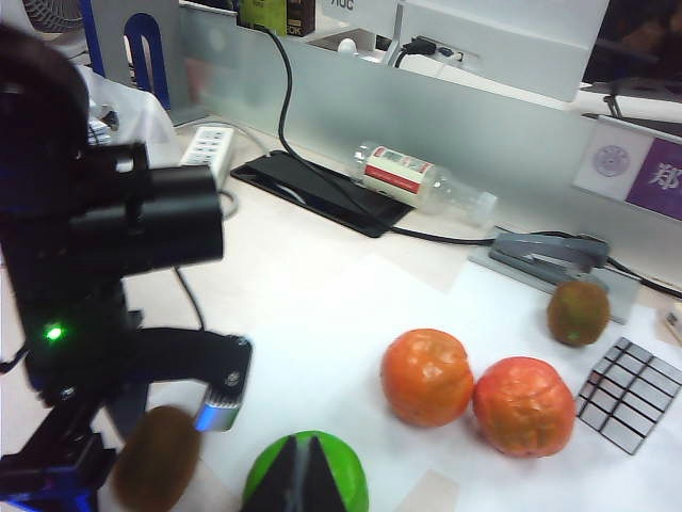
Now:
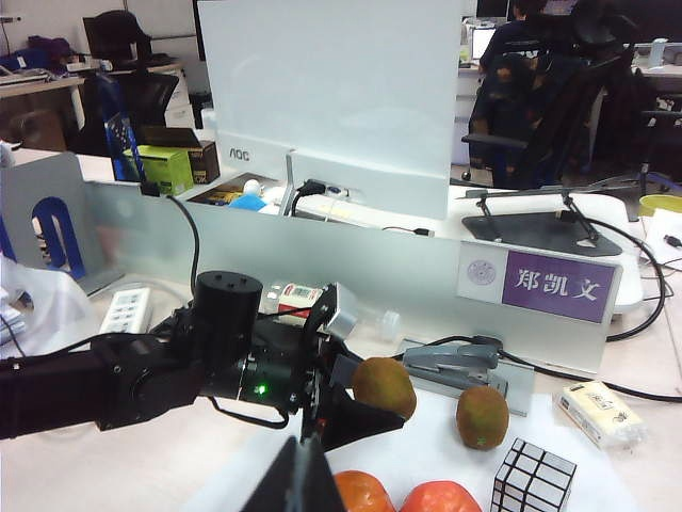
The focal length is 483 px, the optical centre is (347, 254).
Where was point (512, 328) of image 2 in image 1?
[625, 233]
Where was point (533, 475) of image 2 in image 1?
[637, 375]
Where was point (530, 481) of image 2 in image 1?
[632, 380]
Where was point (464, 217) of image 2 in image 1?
[584, 113]
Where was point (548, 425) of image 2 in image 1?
[648, 337]
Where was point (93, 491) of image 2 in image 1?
[165, 301]
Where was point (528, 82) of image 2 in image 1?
out of view
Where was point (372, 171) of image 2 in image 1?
[498, 31]
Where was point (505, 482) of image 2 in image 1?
[604, 376]
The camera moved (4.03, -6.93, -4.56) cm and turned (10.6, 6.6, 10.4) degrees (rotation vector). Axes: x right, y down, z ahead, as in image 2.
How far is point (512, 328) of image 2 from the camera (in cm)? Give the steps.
Same point in image 1: (625, 233)
Lens distortion: small
Corrected for the turn = (625, 233) rotated by (-10.6, -6.6, -10.4) degrees = (556, 279)
Shift in y = 279 - 328 = -49 px
Pixels from centre = 279 - 254 = 25 px
Depth = (focal length * move down - pixels from centre * move ahead) / shift = (483 * (-6.93) - 25 * (-4.56)) / (-49) = (-3347.19 - (-114)) / (-49) = -3233.19 / (-49) = 66.0 cm
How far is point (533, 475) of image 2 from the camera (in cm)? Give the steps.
Same point in image 1: (637, 375)
Lens distortion: small
Corrected for the turn = (637, 375) rotated by (-10.6, -6.6, -10.4) degrees = (603, 413)
Shift in x = 603 - 533 = 70 px
Pixels from centre = 603 - 347 = 256 px
Depth = (focal length * move right - pixels from centre * move ahead) / shift = (483 * 4.03 - 256 * (-4.56)) / 70 = (1946.49 - (-1167.36)) / 70 = 3113.85 / 70 = 44.5 cm
